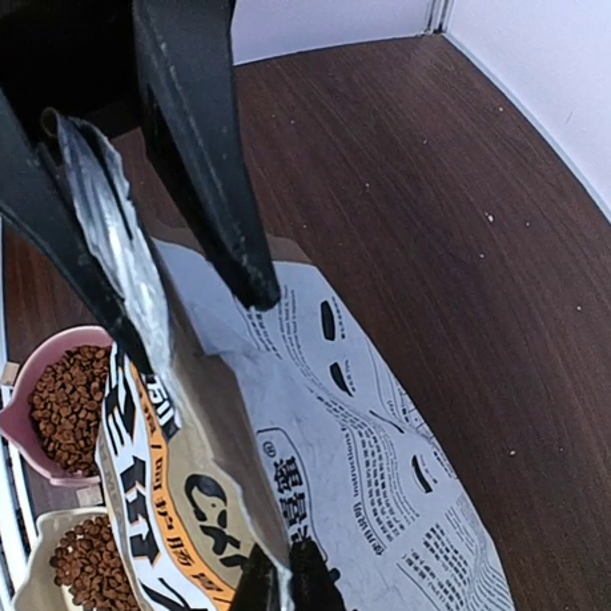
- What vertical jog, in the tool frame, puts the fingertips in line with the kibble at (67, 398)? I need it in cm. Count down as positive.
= 10
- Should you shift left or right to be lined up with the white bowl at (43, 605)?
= left
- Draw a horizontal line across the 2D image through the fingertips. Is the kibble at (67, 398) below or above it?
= above
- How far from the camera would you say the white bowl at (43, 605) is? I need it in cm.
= 26
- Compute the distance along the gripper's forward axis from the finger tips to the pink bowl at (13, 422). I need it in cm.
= 19
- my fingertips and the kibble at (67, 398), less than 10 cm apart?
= no
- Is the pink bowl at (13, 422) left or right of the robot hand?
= left
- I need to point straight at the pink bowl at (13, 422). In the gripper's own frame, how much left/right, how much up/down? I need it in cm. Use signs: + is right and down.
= [-21, 11]
